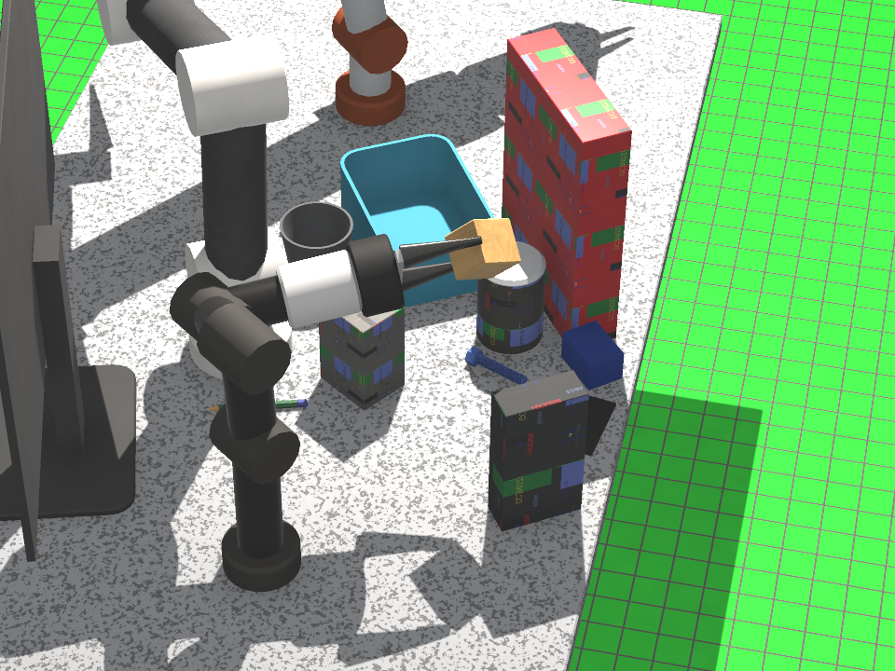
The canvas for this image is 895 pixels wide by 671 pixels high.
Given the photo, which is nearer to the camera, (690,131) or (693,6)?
(690,131)

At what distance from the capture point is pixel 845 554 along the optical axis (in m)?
3.430

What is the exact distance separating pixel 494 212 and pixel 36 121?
1.991ft

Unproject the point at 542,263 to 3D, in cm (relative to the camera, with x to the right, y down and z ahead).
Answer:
(10.3, -7.8, 267.7)

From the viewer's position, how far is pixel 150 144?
9.833ft

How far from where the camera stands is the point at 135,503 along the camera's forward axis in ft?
8.394

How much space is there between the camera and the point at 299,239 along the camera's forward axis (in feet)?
9.208

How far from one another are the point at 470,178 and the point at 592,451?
0.387 meters

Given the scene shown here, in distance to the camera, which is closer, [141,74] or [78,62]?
[141,74]

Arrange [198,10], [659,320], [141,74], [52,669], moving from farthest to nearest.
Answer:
1. [659,320]
2. [141,74]
3. [198,10]
4. [52,669]

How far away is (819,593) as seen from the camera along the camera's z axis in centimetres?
337.6

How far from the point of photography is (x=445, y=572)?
2493 mm

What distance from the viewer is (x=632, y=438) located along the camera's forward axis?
359.2cm

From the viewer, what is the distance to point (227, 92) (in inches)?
94.57

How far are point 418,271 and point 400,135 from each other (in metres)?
0.559

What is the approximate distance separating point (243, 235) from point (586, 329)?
40.3cm

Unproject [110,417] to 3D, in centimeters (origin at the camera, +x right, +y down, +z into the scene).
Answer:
(-36.0, 8.8, 263.7)

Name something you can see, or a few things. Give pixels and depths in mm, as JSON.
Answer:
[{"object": "block", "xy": [592, 355], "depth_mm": 2675}, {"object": "box", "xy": [566, 178], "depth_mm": 2607}]
